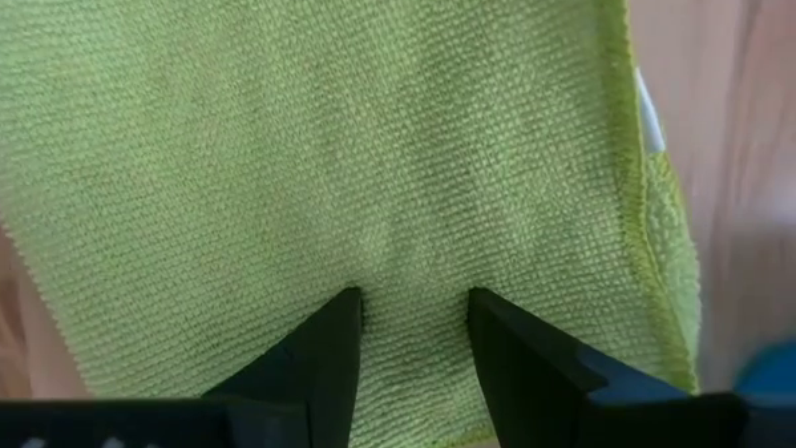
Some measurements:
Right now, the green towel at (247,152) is 55 mm from the gripper tips.
